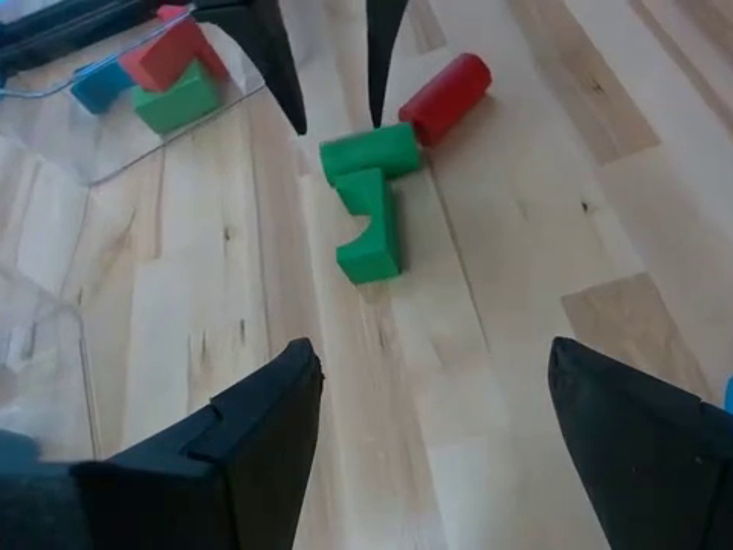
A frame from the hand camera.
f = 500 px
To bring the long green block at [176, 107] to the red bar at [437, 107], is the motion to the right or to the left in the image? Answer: right
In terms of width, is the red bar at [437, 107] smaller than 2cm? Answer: No
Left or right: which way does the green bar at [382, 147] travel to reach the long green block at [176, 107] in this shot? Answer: left
